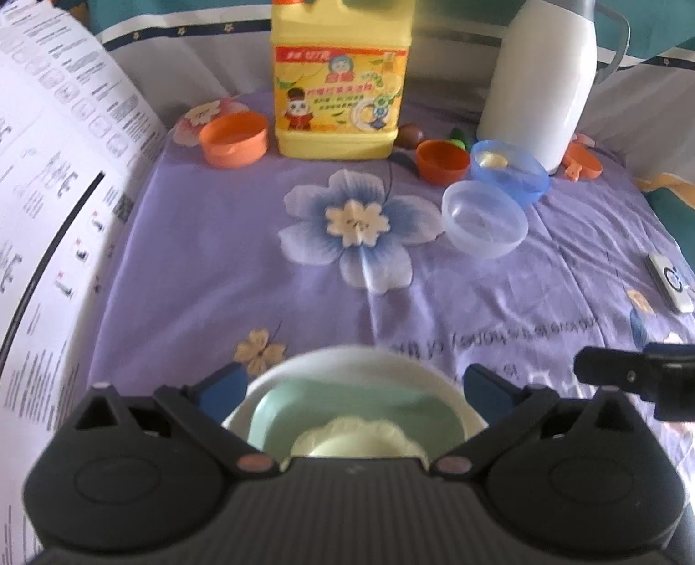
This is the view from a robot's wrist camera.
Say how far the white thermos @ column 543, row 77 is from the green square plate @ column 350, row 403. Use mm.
442
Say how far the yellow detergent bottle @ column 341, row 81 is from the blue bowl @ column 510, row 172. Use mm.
256
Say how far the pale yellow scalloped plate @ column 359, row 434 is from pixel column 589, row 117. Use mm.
682
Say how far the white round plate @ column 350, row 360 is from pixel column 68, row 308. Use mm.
296
